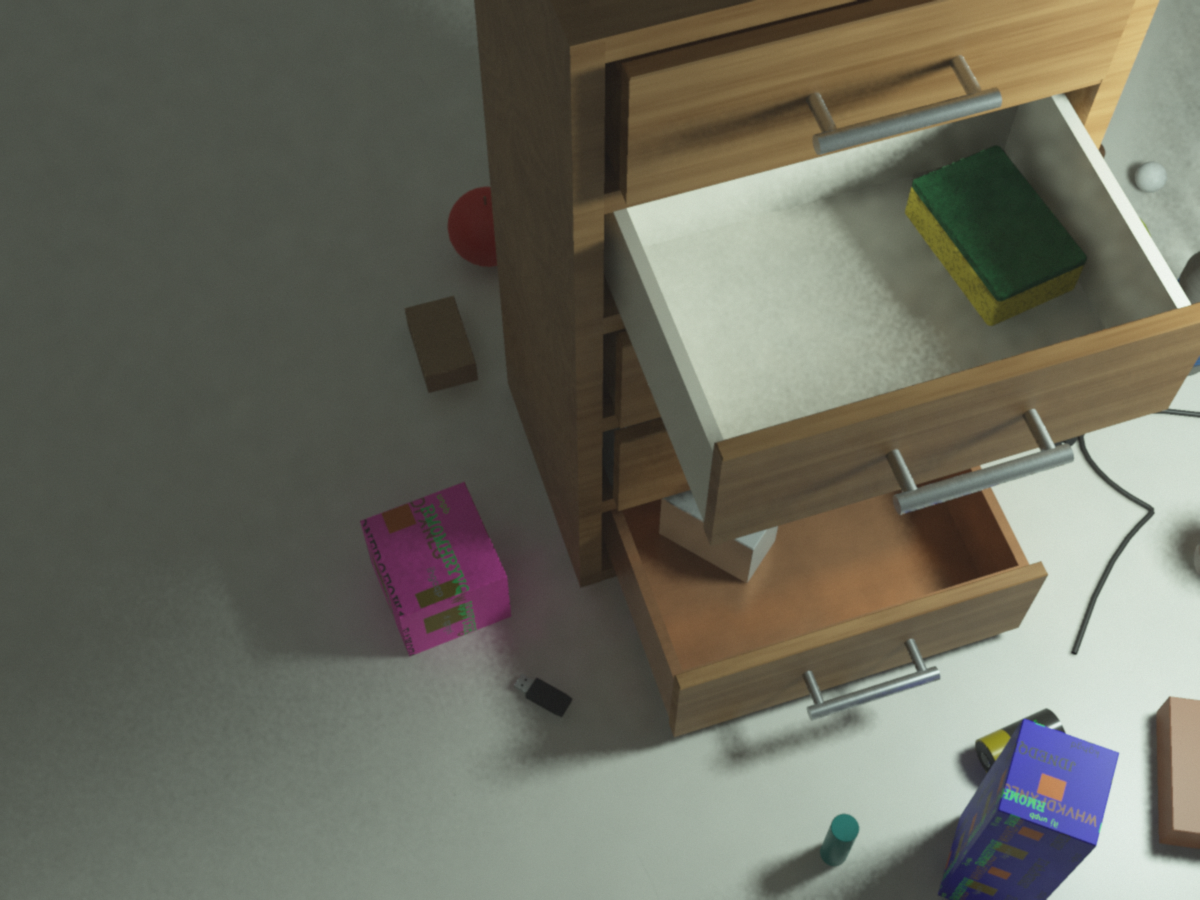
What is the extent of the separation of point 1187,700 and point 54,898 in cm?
86.1

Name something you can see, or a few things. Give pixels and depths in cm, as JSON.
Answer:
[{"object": "ball", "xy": [1150, 177], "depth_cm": 153.0}, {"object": "sponge", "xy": [994, 235], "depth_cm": 100.8}]

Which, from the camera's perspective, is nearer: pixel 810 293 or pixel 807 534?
pixel 810 293

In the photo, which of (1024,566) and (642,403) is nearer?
(642,403)

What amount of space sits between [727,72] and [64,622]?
774mm

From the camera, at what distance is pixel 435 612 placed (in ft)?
4.187

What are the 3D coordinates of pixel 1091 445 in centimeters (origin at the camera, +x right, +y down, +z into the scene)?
(41.7, -0.4, 142.1)

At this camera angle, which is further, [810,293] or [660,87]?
[810,293]

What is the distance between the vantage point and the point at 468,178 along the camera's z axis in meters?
1.558

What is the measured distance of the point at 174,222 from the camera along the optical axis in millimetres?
1532

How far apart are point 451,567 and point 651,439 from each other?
0.718 ft

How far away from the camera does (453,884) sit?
1239 mm

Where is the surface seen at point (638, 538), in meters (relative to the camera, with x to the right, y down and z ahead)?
(0.031, 0.072, 1.354)

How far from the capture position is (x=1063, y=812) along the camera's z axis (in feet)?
3.444

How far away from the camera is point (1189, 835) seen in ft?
4.034

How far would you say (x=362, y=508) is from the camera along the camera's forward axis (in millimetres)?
1390

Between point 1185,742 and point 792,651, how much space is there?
0.316 meters

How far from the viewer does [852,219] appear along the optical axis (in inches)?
41.55
